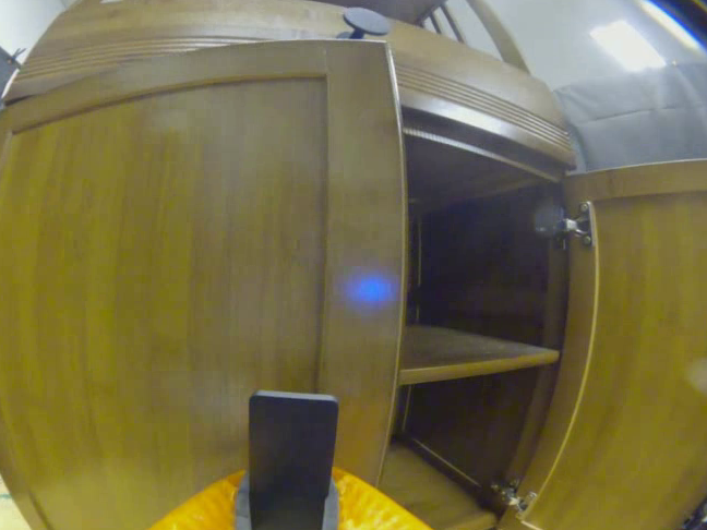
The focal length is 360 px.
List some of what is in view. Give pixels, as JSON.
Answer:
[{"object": "wooden shoe cabinet", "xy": [274, 20]}]

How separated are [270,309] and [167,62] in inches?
6.35

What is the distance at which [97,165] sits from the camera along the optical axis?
0.132m

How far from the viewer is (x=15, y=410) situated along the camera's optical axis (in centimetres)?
10.8

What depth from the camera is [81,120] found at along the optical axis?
129 millimetres

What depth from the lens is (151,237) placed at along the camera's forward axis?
0.136 metres

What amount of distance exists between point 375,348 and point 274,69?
0.163 metres

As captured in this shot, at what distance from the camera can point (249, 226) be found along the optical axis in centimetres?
14.6

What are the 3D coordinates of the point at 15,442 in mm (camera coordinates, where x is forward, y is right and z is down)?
(104, -192, 117)

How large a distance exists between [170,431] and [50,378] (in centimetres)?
7.4

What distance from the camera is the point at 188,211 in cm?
14.1

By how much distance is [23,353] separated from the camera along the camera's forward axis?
114mm

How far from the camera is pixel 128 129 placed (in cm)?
13.6

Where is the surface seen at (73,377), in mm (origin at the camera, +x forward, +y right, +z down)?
(122, -135, 62)

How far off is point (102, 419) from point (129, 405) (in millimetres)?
21
